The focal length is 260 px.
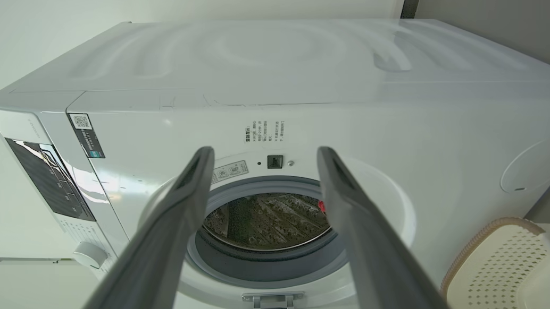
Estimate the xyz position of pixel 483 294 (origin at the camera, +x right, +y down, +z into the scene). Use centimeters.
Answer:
(40.6, 27.3, 52.8)

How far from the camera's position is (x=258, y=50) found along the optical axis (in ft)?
1.507

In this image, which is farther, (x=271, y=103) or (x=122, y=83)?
(x=122, y=83)

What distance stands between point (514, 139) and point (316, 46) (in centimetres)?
32.9

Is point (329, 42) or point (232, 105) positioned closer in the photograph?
point (232, 105)

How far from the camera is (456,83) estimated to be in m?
0.349

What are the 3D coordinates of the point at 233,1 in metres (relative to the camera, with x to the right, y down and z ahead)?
(-0.124, -0.457, 0.747)

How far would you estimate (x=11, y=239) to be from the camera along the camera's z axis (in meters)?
1.308

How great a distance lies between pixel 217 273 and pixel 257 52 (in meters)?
0.448

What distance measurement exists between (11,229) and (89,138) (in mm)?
1541

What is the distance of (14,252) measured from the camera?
4.478 ft

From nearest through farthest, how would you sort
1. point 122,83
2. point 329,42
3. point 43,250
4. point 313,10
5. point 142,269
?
point 142,269 < point 122,83 < point 329,42 < point 313,10 < point 43,250

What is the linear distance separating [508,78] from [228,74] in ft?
1.298

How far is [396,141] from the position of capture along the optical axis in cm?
34.2

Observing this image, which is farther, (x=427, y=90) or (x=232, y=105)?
(x=427, y=90)

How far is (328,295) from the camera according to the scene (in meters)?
0.631

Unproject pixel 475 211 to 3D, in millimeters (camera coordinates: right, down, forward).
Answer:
(332, 95, 449)

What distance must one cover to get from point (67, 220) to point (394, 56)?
61.1 cm

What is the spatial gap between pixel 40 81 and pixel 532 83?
67.6 centimetres

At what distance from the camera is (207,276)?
1.836 feet

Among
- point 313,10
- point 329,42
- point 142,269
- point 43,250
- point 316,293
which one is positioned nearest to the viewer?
point 142,269

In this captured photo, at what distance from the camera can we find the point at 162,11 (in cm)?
74.6

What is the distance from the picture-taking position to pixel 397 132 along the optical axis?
333 mm
